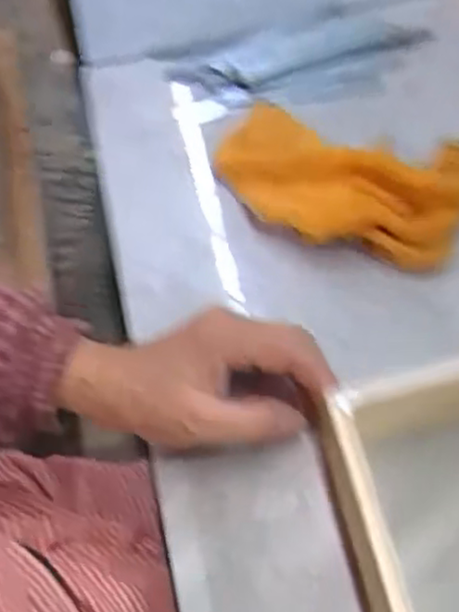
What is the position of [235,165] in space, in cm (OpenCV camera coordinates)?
(0.4, -8.9, 47.1)

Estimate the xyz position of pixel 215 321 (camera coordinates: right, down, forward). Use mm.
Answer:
(-7, 10, 350)

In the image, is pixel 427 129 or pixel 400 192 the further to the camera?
pixel 427 129

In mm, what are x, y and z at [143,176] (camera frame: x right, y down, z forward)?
(-59, -83, 475)

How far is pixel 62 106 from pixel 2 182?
29.76 inches

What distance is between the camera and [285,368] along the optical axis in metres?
0.333

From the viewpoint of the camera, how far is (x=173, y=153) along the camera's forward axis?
1.590 ft

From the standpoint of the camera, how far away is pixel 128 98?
511 mm

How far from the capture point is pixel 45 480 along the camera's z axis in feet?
1.386

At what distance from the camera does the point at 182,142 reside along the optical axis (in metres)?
0.493

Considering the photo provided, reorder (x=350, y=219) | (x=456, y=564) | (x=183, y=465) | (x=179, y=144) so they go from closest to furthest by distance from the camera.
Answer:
(x=456, y=564)
(x=183, y=465)
(x=350, y=219)
(x=179, y=144)

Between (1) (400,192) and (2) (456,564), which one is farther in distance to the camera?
(1) (400,192)

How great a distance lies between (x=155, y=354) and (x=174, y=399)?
3.0 cm

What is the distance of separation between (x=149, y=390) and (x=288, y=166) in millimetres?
195

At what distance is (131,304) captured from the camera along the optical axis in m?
0.437

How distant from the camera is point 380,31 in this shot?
538 mm

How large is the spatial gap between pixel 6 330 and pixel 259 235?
18.7cm

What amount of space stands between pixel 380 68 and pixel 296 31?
68 millimetres

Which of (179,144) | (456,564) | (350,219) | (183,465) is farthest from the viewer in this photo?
(179,144)

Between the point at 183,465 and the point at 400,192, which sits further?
the point at 400,192

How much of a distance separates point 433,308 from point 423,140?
13.8cm

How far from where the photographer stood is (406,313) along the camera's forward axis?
1.369ft

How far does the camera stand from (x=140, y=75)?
1.733 feet
